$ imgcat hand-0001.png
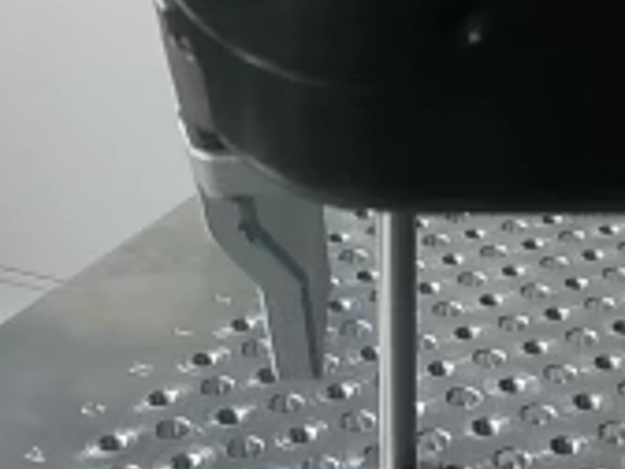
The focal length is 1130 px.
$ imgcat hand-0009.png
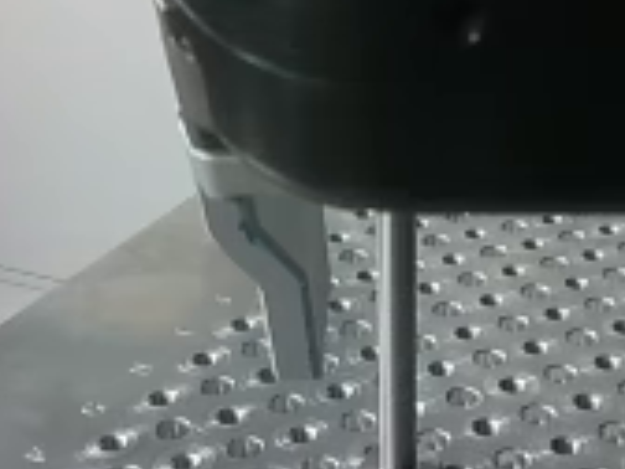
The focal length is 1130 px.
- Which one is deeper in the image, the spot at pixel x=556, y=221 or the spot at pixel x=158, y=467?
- The spot at pixel x=556, y=221.
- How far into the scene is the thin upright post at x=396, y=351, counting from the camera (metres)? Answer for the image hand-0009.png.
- 0.23 m.
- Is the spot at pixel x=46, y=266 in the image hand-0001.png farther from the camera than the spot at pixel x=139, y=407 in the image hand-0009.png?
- Yep.
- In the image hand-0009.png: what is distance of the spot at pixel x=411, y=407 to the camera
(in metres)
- 0.24 m.
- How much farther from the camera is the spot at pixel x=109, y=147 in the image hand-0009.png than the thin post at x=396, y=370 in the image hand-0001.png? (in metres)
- 1.35 m.
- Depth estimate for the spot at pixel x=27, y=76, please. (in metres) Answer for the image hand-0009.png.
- 1.59 m.
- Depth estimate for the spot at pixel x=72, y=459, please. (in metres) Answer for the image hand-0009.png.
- 0.27 m.
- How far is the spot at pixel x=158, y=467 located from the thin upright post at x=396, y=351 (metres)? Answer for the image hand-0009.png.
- 0.07 m.
